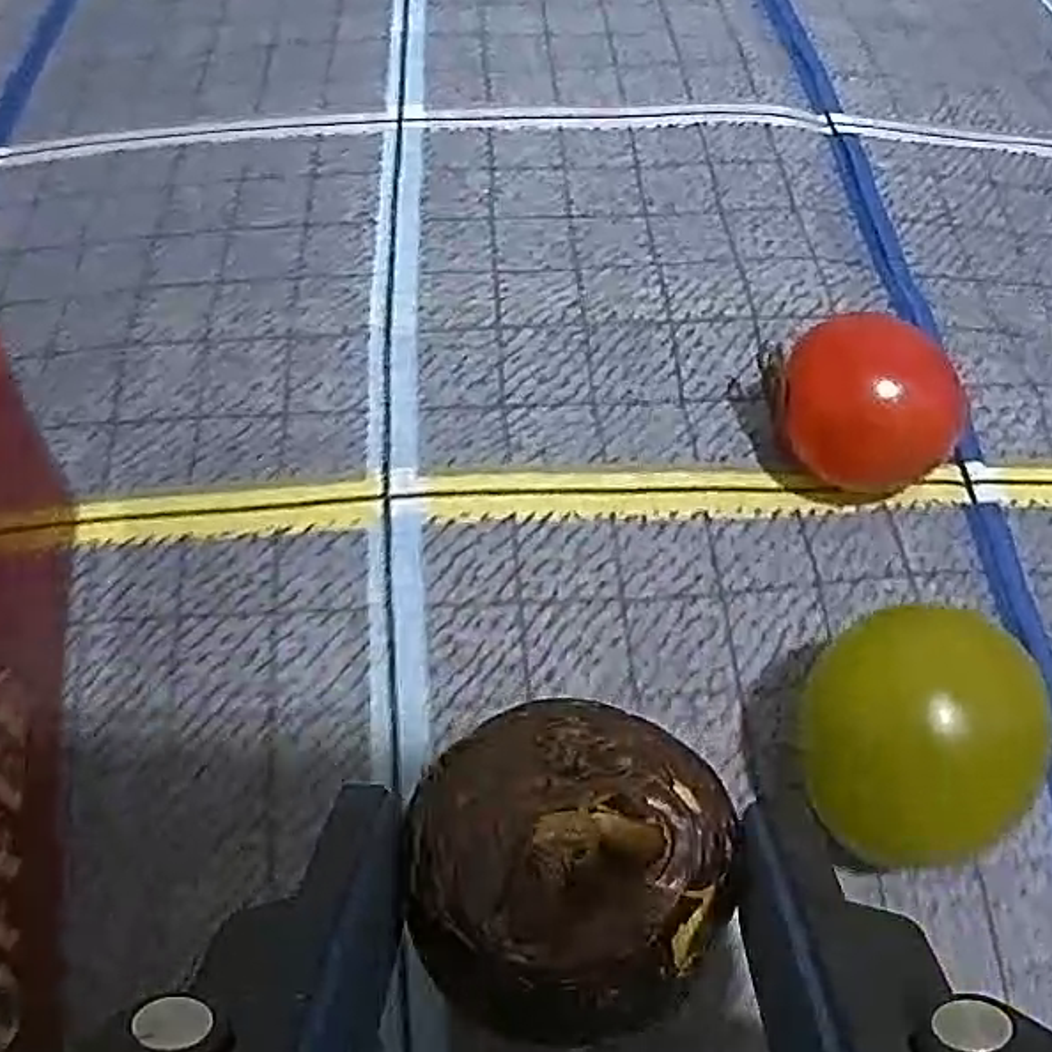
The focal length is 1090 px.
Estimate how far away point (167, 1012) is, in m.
0.076
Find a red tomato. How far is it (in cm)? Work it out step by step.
Pixel: (872, 401)
Opposite edges: (870, 314), (870, 493)
Span in the image = 493 - 314 = 179 px
Real span ~ 2.9 cm
Depth = focal length * real span / span in the image = 1090 * 2.9 / 179 = 17.7 cm
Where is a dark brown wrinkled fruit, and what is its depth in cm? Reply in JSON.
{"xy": [565, 840], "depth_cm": 10.4}
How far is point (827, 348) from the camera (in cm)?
17.2
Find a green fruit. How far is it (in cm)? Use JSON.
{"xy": [920, 712], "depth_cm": 13.0}
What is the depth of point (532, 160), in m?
0.231
